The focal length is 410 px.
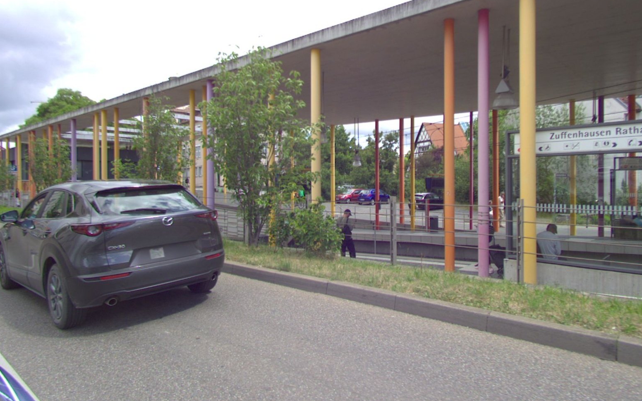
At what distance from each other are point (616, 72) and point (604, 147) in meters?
8.40

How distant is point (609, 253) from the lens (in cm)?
1546

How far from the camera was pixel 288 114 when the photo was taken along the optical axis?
8315 millimetres

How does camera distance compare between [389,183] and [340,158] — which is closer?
[389,183]

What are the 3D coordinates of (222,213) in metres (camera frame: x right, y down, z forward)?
(-1.01, 0.13, 4.32)

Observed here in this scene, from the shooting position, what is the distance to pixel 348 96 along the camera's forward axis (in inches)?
732

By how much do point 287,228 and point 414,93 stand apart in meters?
12.2

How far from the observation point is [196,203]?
13.6ft

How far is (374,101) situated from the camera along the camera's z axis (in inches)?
773

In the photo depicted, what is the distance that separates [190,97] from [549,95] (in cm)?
1526

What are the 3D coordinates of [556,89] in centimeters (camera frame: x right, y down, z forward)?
(944, -431, 1604)

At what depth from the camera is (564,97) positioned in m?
17.4

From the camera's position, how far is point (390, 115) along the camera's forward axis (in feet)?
78.5

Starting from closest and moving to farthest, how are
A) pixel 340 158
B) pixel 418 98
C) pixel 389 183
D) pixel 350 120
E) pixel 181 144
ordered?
pixel 181 144 < pixel 418 98 < pixel 350 120 < pixel 389 183 < pixel 340 158

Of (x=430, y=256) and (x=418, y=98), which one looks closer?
(x=418, y=98)

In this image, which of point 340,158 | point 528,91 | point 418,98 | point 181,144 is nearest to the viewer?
point 528,91

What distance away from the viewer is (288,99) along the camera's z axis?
828cm

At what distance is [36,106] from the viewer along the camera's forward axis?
242 feet

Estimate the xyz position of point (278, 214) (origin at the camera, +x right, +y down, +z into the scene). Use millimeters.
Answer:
(-743, 238, 7247)

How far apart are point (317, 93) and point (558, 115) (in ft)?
93.9

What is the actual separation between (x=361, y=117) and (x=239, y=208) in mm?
21374

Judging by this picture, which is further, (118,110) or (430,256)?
(118,110)

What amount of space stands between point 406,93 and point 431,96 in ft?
3.98
